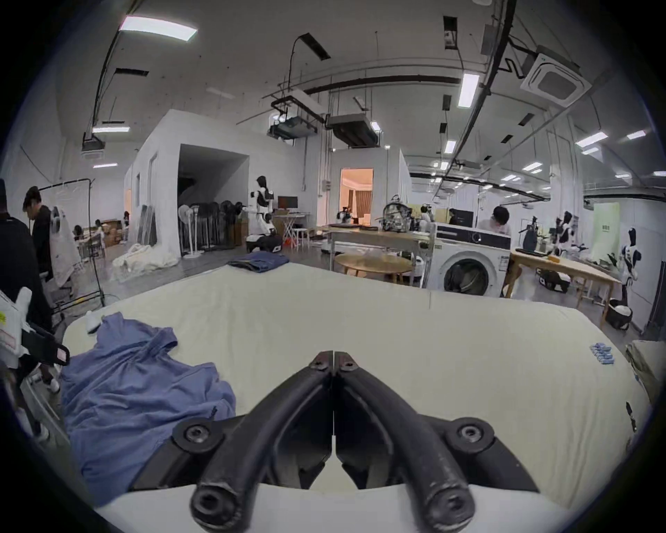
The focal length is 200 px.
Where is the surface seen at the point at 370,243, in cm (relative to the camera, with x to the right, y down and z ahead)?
(31.0, -18.9, 159.3)

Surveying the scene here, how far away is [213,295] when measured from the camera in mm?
629

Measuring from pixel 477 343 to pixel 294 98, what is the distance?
17.327ft

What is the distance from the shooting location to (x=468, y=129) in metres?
3.907

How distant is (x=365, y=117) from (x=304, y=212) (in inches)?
131.75

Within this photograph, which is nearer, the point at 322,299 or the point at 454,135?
the point at 322,299

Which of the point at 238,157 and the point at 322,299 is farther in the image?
the point at 238,157

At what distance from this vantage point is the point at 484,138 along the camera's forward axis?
18.273 feet

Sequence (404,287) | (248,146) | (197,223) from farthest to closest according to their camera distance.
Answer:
1. (248,146)
2. (197,223)
3. (404,287)

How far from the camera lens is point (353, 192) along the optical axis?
678.9 cm

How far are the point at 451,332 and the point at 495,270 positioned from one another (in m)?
1.014

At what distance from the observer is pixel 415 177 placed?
7456 mm

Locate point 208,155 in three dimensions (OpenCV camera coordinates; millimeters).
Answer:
(-3054, -2733, 3724)

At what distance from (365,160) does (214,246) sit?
526.5 cm

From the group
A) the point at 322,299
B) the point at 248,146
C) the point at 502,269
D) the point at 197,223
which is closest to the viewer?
the point at 322,299

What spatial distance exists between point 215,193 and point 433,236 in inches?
240.14

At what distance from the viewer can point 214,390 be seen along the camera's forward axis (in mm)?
253

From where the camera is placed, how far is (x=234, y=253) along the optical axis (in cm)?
381.1

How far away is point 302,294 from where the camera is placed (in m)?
0.727

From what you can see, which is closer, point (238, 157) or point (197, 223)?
point (197, 223)

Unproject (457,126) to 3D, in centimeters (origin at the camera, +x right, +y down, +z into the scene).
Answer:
(517.9, -584.1, 577.8)

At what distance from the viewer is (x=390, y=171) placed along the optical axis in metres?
5.705

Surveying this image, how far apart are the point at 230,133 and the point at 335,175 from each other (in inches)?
148.60
